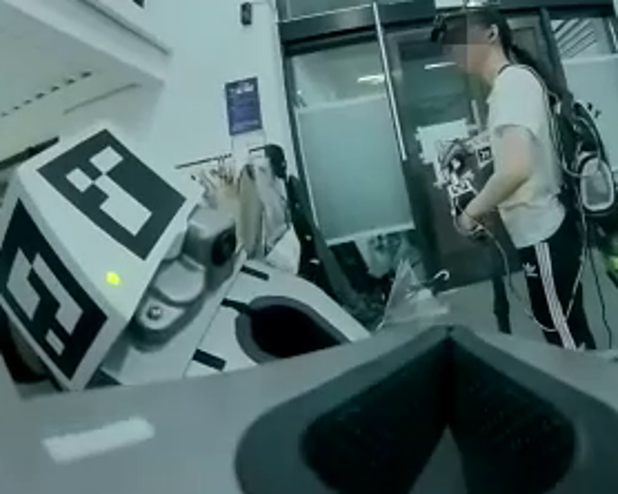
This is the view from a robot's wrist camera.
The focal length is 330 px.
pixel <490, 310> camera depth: 2.31 metres
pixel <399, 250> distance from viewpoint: 3.08 metres
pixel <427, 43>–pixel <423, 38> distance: 0.06 metres
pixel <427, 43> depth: 2.58 metres
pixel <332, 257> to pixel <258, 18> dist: 2.15 metres
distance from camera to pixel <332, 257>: 2.72 metres
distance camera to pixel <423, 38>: 2.59 metres
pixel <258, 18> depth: 2.70 metres
